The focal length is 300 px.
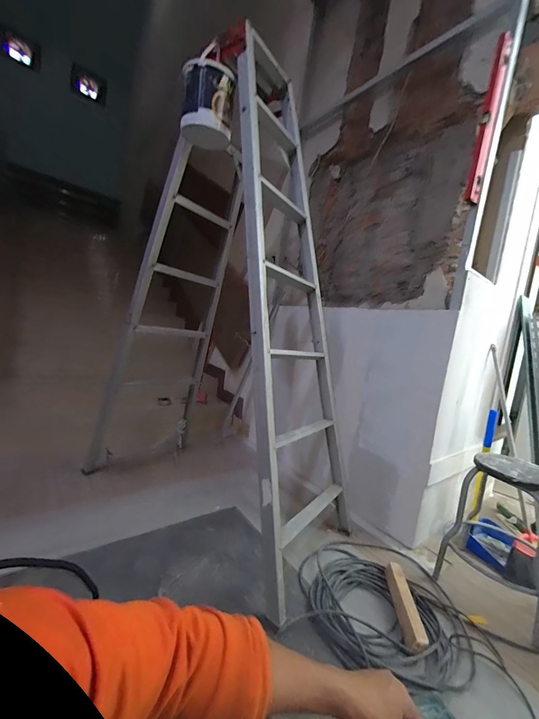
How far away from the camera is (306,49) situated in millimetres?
1977

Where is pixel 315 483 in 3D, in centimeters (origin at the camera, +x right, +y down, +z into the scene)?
(25.6, 68.9, 166.1)

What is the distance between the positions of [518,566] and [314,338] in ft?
3.998

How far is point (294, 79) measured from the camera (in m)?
2.040

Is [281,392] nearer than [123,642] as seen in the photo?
No

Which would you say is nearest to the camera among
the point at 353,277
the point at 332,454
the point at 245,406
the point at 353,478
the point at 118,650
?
the point at 118,650

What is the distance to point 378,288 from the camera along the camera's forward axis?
5.513ft

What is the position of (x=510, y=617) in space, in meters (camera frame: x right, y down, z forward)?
(0.833, 0.893, 1.036)

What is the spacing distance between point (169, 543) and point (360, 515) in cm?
82.5

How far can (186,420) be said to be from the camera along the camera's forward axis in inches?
75.33

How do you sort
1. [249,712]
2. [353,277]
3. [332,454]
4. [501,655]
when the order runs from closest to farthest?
[249,712]
[501,655]
[332,454]
[353,277]

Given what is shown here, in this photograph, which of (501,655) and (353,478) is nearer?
(501,655)

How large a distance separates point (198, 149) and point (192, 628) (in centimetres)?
165.1

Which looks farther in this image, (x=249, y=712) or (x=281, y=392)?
(x=281, y=392)

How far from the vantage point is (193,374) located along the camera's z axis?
1.842m

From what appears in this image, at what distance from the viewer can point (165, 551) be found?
1.067 metres

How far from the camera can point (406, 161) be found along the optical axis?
60.89 inches

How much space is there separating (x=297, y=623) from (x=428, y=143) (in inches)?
79.24

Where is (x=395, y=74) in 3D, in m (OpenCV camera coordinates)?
(0.627, -1.416, 1.489)

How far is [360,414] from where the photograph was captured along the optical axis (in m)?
1.491

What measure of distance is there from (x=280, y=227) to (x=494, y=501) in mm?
2146

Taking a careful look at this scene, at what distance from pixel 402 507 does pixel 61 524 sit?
1373 millimetres

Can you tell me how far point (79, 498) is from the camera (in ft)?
4.155
